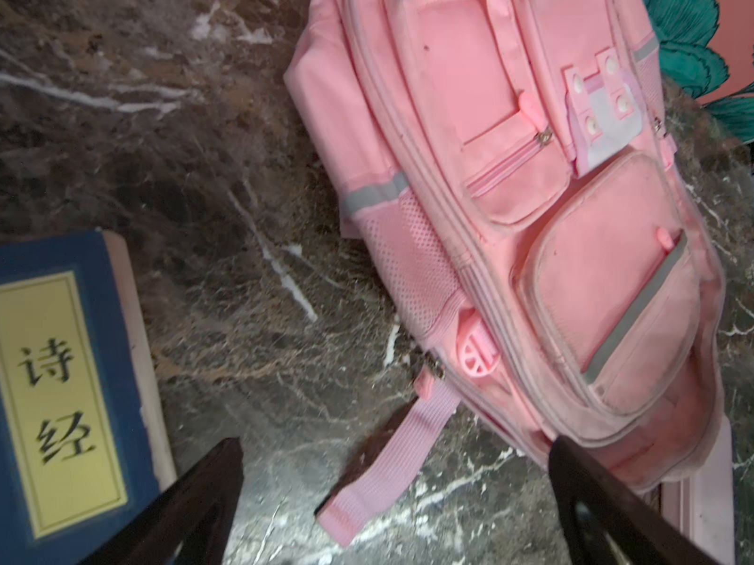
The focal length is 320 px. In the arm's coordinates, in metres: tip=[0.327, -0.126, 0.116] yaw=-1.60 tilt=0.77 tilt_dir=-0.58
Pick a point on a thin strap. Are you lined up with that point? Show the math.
Thin strap: pixel (390, 455)
Going straight down, the gripper lands at: (307, 395)
Offset right in the picture ≈ 0.049 m
Offset up in the picture ≈ -0.034 m
Picture right, in the arm's axes = (cos(yaw), sin(yaw)) = (cos(-1.60), sin(-1.60)) = (-0.029, -1.000)
Picture up, in the arm's axes = (-sin(yaw), cos(yaw)) = (1.000, -0.029)
Move = offset right × picture right + offset up × picture up = 0.049 × (-0.029, -1.000) + (-0.034) × (1.000, -0.029) = (-0.035, -0.048) m
Target = tip + move = (0.327, -0.126) + (-0.035, -0.048) = (0.292, -0.174) m
Distance to move = √((-0.035)² + (-0.048)²) = 0.059 m
Lined up (within 0.02 m)? 0.059 ≥ 0.02, so no
